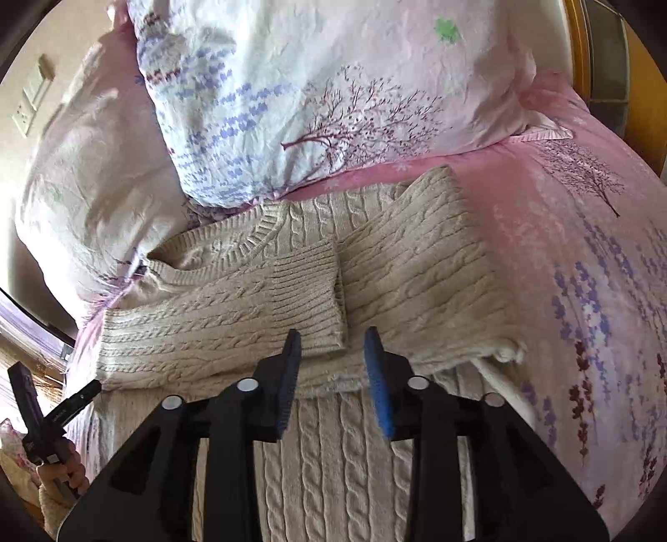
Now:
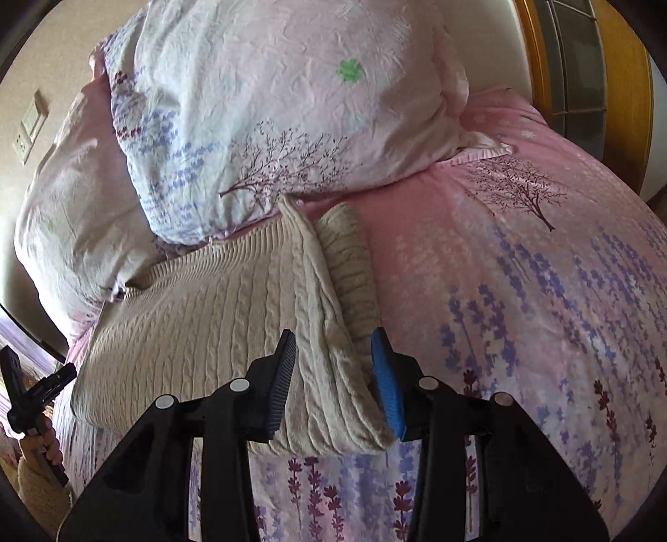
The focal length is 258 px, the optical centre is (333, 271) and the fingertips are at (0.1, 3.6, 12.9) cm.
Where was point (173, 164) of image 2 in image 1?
[222, 110]
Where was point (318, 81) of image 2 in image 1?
[415, 34]
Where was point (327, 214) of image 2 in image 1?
[426, 174]
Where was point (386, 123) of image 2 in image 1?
[476, 90]
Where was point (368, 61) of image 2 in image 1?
[463, 25]
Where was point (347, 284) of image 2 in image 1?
[470, 252]
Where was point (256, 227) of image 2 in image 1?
[320, 188]
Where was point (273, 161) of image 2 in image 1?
[357, 111]
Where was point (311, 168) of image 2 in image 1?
[399, 125]
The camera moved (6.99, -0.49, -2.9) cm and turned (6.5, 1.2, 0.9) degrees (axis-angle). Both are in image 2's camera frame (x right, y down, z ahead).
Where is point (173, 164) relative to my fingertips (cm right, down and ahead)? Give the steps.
Match in image 1: (222, 110)
Lens distortion: too large to triangulate
Depth by eye ≈ 22.8 cm
Right of the camera ≈ -17.7 cm
Down from the camera ≈ -11.9 cm
From the fingertips = (right, down, depth) - fingertips = (-17.7, -11.9, 22.8) - (0.1, 3.6, 12.9) = (-17.8, -15.5, 9.9) cm
Between the fingers? no
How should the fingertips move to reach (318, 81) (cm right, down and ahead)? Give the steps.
Match in image 1: (415, 34)
Lens distortion: too large to triangulate
Depth by eye ≈ 17.4 cm
Right of the camera ≈ -1.2 cm
Down from the camera ≈ -16.1 cm
From the fingertips = (right, down, depth) - fingertips = (-1.2, -16.1, 17.4) - (0.1, 3.6, 12.9) = (-1.3, -19.7, 4.5) cm
Between the fingers? no
